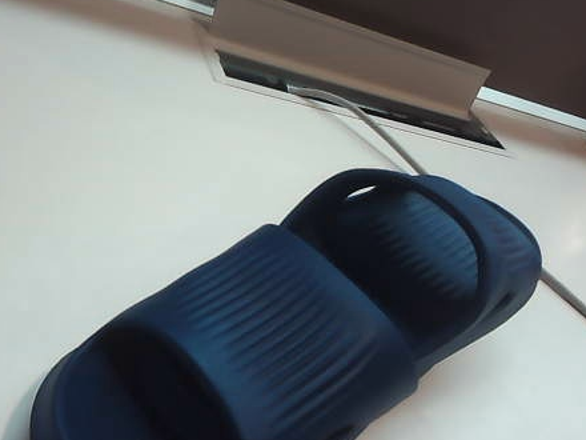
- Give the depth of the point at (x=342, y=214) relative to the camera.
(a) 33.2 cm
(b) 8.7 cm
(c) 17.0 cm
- (a) 33.2 cm
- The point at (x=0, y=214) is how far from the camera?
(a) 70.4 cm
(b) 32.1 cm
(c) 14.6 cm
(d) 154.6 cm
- (b) 32.1 cm
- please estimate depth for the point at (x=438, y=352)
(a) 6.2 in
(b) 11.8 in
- (b) 11.8 in
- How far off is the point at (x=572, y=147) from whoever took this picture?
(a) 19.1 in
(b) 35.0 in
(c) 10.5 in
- (b) 35.0 in
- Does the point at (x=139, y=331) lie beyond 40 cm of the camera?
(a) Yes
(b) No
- (b) No
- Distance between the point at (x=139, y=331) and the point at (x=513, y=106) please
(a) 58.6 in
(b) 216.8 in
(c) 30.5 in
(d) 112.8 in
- (c) 30.5 in
